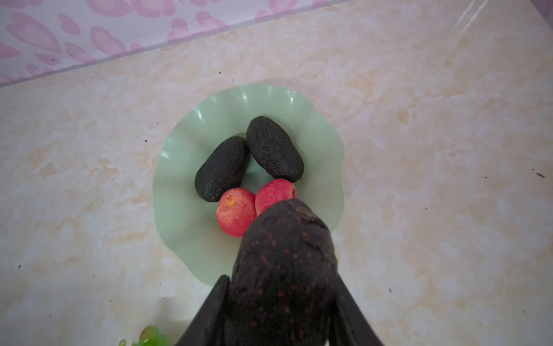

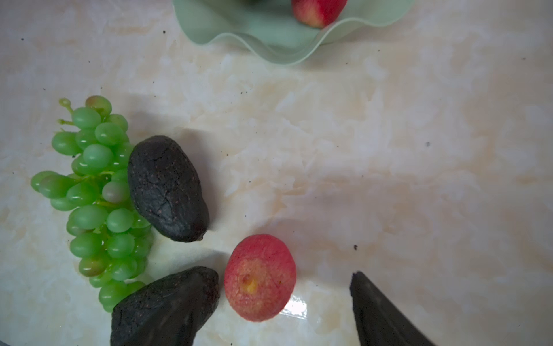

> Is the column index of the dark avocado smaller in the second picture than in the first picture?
yes
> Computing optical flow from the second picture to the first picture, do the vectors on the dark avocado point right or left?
right
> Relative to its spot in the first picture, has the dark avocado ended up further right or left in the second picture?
left
